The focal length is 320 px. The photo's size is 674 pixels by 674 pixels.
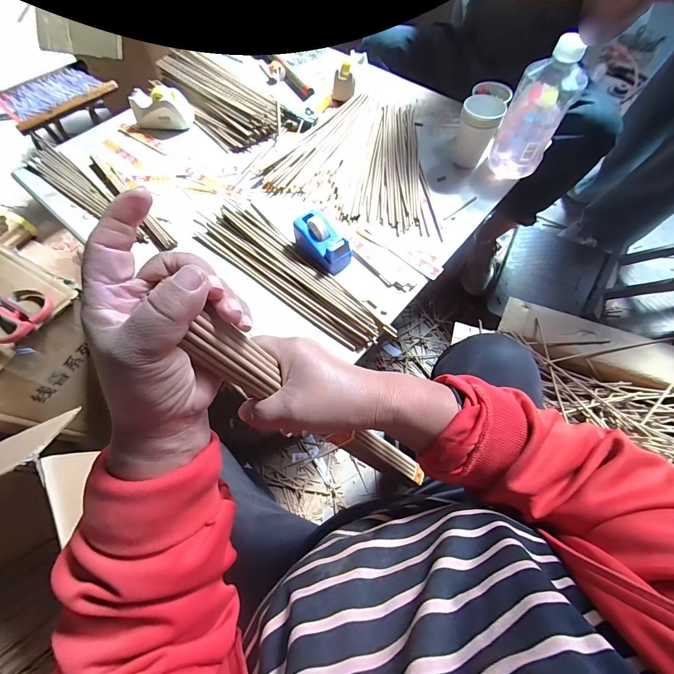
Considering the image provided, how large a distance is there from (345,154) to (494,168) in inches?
11.81

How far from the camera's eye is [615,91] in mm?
1535

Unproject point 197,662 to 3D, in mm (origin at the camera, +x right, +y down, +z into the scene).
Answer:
(-89, 207, 202)

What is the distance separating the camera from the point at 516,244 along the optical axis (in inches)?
38.48

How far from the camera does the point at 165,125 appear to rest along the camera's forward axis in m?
0.689

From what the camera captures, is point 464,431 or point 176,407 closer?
point 176,407

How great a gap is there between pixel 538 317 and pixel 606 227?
0.594 m

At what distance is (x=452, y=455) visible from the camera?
0.228 meters

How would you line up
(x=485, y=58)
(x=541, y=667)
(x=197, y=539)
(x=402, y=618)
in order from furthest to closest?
(x=485, y=58) > (x=197, y=539) > (x=402, y=618) > (x=541, y=667)

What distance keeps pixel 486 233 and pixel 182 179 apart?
80.6cm

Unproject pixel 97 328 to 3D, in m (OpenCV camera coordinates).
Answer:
(-0.123, -0.004, 0.163)

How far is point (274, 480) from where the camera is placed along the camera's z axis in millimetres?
778

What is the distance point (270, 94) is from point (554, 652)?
943 millimetres

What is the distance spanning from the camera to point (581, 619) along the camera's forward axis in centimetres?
14.4

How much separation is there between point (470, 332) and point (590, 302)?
0.422 meters

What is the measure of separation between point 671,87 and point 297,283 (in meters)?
1.127

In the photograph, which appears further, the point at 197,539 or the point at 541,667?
the point at 197,539

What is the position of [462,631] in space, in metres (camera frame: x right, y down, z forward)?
(0.063, 0.149, 0.161)

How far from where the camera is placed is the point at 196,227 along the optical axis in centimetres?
56.4

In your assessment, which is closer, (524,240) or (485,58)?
(485,58)

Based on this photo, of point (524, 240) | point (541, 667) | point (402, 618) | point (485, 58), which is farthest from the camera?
point (524, 240)

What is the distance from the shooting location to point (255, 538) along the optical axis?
0.395m

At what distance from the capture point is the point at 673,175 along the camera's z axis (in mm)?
817
